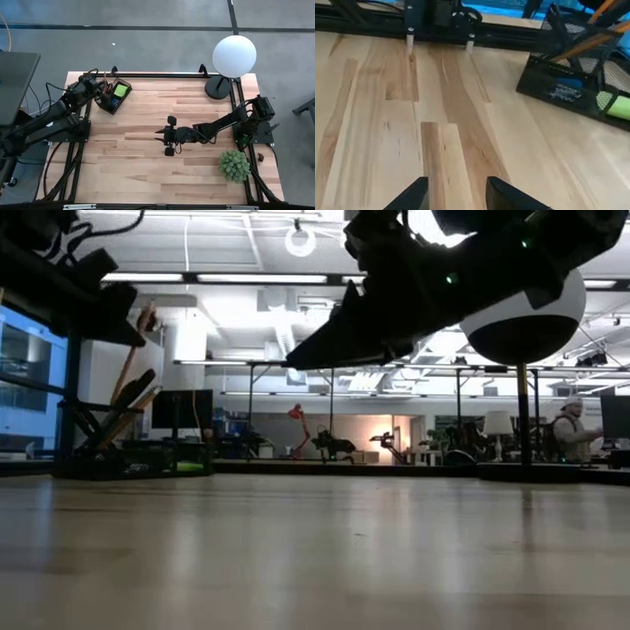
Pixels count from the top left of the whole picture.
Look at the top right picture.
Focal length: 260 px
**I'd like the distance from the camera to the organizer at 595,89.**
about 36.5 cm

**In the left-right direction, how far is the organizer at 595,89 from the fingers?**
right by 21.2 cm

